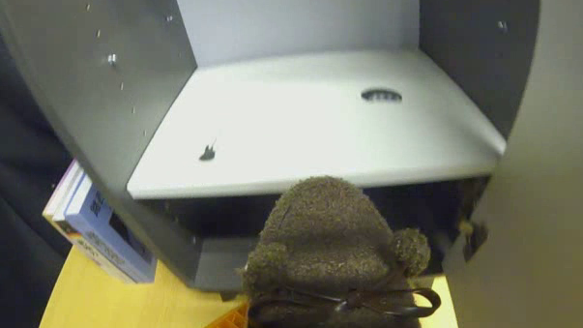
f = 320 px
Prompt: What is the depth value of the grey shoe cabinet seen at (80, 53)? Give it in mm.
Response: 189 mm.

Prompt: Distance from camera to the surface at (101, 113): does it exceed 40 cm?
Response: No.

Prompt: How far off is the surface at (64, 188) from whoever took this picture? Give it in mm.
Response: 383 mm.

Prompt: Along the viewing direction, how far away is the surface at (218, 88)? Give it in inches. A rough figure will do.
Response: 15 in.

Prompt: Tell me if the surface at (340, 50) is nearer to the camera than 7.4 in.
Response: No.

